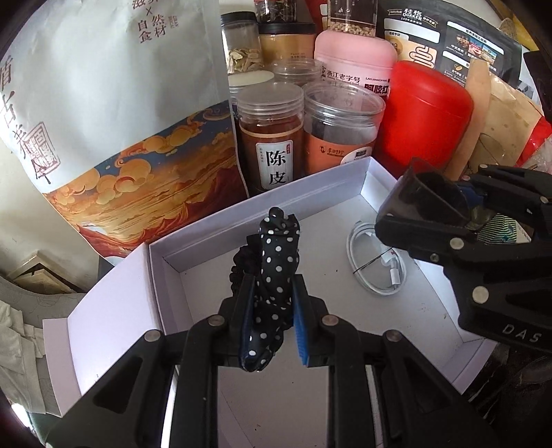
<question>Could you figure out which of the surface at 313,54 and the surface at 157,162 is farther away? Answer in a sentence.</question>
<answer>Out of the surface at 313,54 and the surface at 157,162, the one further from the camera is the surface at 313,54.</answer>
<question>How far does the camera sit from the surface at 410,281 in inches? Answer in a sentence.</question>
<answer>Looking through the camera, the surface at 410,281 is about 6.7 in away.</answer>
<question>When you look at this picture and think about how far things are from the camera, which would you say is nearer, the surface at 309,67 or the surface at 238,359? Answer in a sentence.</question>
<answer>Looking at the surface at 309,67 and the surface at 238,359, the camera sits closer to the surface at 238,359.</answer>
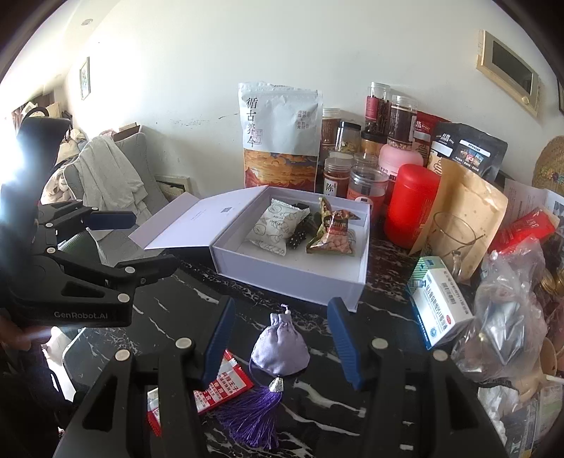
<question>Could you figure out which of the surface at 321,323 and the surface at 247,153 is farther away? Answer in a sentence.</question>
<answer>Out of the surface at 321,323 and the surface at 247,153, the one further from the camera is the surface at 247,153.</answer>
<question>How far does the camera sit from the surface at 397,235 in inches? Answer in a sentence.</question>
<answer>Looking through the camera, the surface at 397,235 is about 15.4 in away.</answer>
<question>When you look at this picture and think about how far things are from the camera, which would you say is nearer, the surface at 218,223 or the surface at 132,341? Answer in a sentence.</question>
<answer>Looking at the surface at 218,223 and the surface at 132,341, the camera sits closer to the surface at 132,341.</answer>
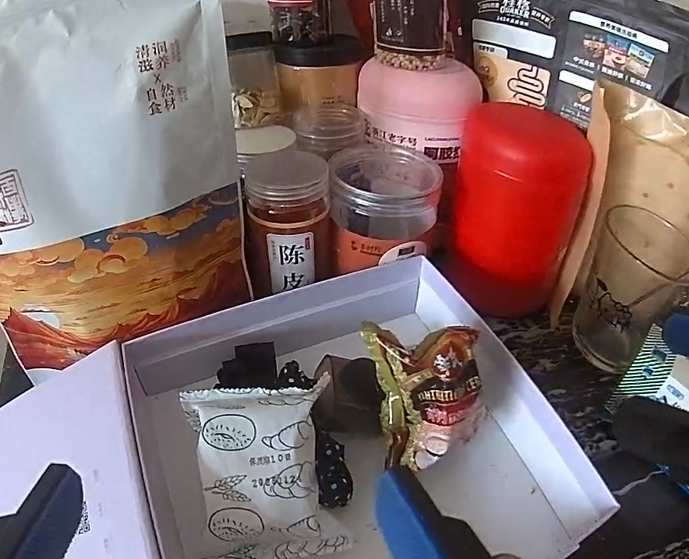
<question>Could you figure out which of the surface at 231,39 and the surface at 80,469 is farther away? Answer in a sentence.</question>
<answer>Out of the surface at 231,39 and the surface at 80,469, the one further from the camera is the surface at 231,39.</answer>
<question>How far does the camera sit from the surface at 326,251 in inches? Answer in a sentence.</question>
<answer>Looking through the camera, the surface at 326,251 is about 14.2 in away.</answer>
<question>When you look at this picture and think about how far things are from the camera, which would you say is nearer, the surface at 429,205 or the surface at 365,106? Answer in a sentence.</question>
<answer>Looking at the surface at 429,205 and the surface at 365,106, the camera sits closer to the surface at 429,205.</answer>
